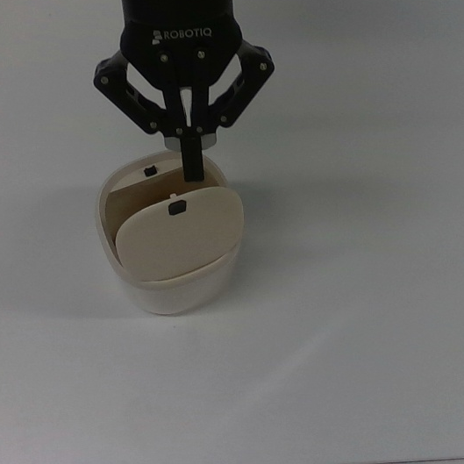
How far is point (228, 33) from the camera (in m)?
0.530
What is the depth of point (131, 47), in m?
0.529
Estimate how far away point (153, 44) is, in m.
0.529
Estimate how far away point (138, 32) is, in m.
0.525
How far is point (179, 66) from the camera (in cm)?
53.7
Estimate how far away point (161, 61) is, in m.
0.526
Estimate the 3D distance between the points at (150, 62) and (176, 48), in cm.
2.1
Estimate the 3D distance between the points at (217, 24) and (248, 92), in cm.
5.4
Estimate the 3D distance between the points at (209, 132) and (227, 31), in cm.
7.6
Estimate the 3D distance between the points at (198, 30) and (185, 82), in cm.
3.9
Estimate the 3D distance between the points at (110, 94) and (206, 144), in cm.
8.0
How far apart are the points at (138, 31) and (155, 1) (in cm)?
3.9
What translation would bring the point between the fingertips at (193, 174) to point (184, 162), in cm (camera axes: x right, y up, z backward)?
-0.6, 1.0, 1.7
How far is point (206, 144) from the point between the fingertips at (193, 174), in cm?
3.1
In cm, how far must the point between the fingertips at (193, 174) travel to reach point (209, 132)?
4.5
